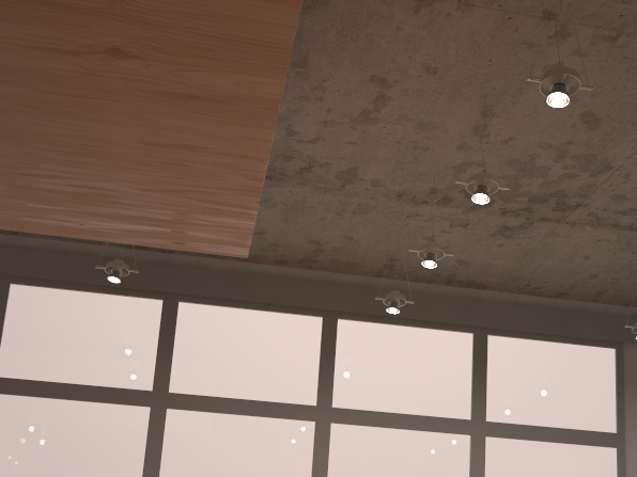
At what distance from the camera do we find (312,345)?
238 inches

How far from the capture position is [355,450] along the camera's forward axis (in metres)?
5.84

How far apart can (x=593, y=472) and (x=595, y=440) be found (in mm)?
214

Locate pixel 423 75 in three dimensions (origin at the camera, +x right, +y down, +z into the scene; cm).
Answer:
(43, -66, 390)

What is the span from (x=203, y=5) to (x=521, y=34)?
1708 mm

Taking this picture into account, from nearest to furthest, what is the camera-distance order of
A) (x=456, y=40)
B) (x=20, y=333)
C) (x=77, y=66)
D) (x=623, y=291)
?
(x=77, y=66)
(x=456, y=40)
(x=20, y=333)
(x=623, y=291)

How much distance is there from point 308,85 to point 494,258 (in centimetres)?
220

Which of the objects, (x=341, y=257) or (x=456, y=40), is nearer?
(x=456, y=40)

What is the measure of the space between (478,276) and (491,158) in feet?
5.62

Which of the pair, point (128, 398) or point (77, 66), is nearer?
point (77, 66)

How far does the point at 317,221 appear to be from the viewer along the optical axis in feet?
17.8

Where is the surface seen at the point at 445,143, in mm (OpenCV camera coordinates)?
(592, -439, 4435)

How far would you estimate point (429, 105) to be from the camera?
4.12 metres

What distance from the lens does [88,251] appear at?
6.06 metres

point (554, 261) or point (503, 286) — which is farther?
point (503, 286)

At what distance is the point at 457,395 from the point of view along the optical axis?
6.06 m

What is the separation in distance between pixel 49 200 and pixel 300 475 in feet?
9.71

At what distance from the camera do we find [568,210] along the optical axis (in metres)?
5.03

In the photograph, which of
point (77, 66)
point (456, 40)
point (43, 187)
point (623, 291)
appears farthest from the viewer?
point (623, 291)

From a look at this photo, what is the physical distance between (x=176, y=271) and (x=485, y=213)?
6.71ft

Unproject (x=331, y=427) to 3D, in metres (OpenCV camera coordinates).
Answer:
(0.08, 1.19, 5.87)

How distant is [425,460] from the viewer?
5880 mm

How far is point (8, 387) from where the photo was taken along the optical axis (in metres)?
5.68
